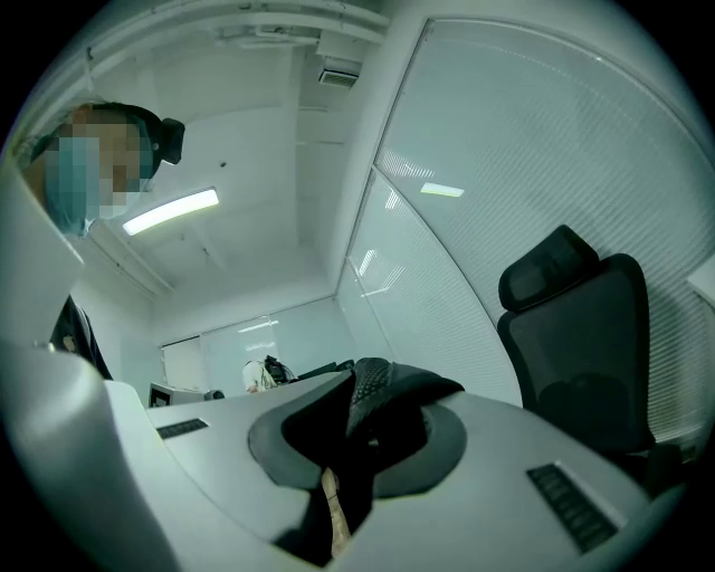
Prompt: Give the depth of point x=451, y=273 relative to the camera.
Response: 35.7 in

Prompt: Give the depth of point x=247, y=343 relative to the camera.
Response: 103.1 in

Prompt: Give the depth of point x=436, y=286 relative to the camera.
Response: 40.8 in

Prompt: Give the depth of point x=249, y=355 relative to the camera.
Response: 99.6 in

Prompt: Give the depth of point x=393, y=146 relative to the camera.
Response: 40.2 in

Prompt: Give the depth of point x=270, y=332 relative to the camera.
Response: 109.9 in

